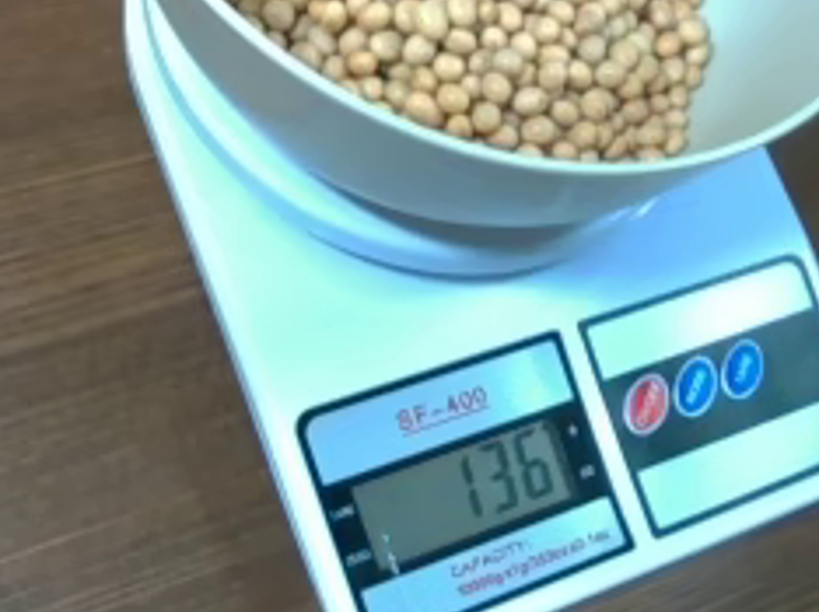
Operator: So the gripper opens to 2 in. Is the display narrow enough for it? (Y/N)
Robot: Y
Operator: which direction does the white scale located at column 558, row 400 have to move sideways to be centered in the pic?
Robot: left
